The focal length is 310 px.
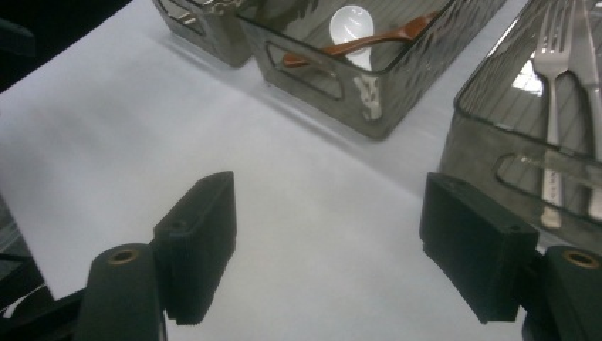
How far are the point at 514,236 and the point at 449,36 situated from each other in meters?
0.220

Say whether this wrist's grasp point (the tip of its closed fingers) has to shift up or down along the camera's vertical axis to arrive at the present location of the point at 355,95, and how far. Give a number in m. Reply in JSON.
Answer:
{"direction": "up", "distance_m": 0.063}

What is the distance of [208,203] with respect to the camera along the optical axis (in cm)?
7.9

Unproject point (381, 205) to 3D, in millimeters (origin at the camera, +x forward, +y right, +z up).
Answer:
(228, 60, -25)

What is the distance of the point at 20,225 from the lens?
296 mm

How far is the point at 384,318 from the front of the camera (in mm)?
191

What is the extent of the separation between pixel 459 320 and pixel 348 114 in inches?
6.40

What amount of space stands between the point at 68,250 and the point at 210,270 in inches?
10.63

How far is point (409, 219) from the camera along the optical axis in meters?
0.218

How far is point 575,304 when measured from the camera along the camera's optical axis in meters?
0.051

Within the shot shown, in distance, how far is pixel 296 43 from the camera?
0.741ft

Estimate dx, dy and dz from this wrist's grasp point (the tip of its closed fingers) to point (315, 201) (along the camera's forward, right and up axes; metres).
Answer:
(0.129, 0.004, -0.015)

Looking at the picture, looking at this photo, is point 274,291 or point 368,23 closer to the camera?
point 274,291

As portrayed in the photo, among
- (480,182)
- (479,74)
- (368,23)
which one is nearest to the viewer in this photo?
(479,74)

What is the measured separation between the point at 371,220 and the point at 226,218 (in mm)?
156

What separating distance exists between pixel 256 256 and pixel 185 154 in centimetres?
13.0

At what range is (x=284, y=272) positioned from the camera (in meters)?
0.219

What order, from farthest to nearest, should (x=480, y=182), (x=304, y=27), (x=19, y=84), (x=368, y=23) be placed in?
(x=19, y=84) → (x=304, y=27) → (x=368, y=23) → (x=480, y=182)

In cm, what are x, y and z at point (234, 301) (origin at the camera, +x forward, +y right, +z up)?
(21.6, -4.6, -9.2)

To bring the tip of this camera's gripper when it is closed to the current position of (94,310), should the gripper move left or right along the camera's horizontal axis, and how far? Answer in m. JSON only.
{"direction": "left", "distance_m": 0.044}

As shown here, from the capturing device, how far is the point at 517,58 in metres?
0.265

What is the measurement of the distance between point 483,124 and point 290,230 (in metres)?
0.145

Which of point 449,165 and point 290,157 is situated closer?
point 449,165

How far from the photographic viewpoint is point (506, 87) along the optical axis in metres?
0.254

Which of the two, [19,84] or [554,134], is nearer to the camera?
[554,134]

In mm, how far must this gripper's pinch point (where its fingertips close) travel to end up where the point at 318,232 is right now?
122

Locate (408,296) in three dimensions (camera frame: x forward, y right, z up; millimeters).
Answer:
(194, 69, -79)
